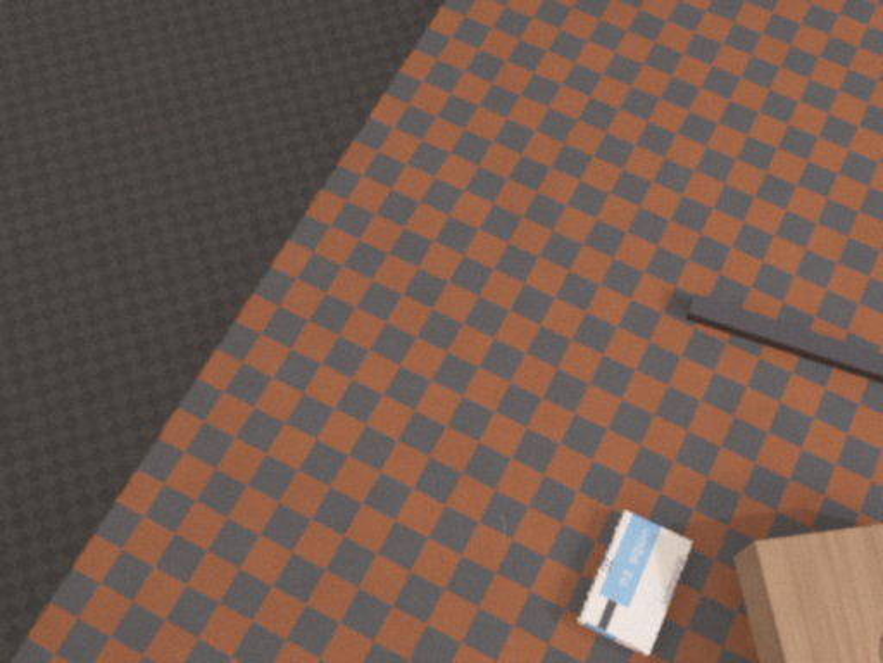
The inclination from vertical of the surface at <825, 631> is 90 degrees.
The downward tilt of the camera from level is 66 degrees.
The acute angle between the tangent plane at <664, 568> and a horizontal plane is 0 degrees.
